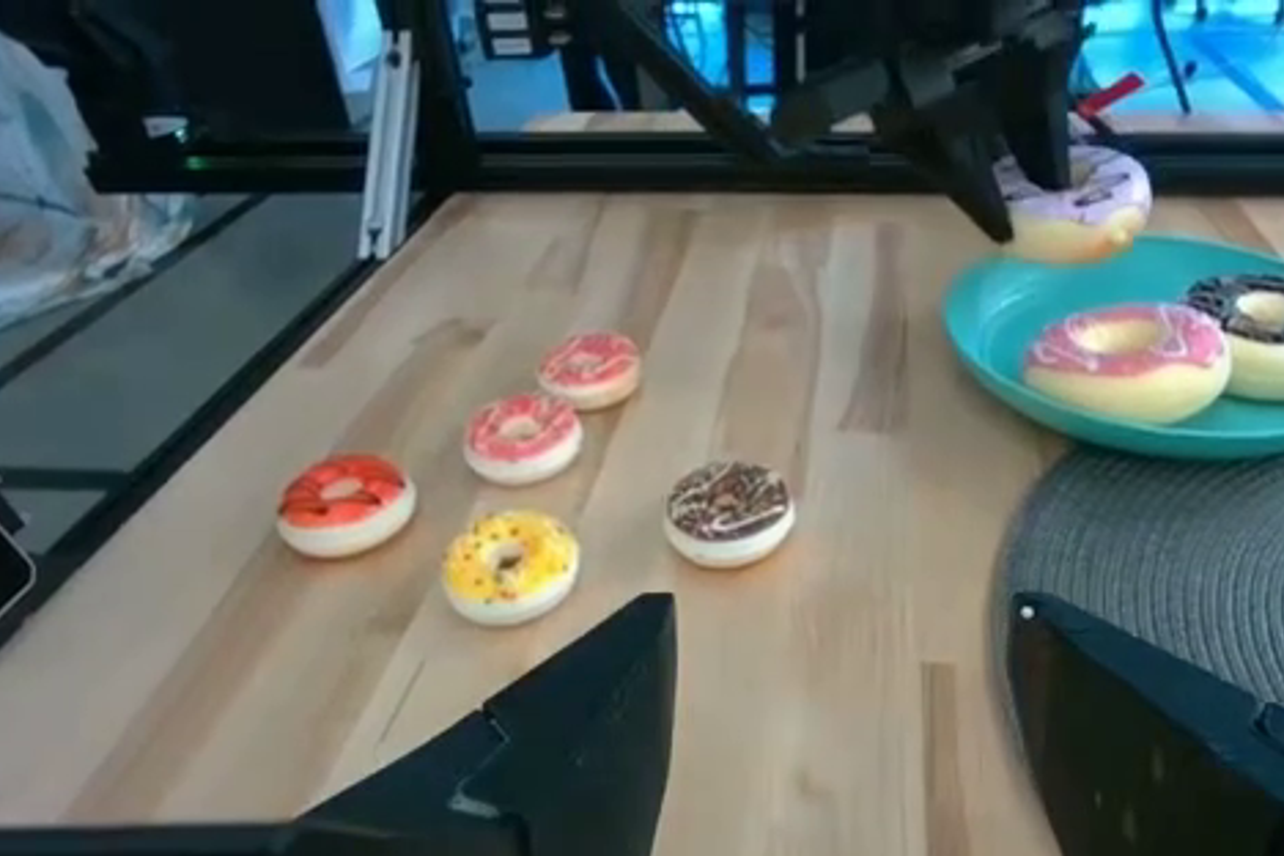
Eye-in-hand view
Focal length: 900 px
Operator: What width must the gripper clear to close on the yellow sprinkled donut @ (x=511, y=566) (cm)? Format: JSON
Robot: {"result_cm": 4.5}
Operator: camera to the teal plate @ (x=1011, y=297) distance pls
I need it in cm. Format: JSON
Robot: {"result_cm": 46.5}
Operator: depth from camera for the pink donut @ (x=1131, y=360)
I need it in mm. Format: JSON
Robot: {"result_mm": 352}
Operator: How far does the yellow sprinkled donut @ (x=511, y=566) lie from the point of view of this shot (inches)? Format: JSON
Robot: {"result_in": 12.6}
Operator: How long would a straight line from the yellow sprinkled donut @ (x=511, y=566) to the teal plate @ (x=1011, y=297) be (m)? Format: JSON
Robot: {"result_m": 0.289}
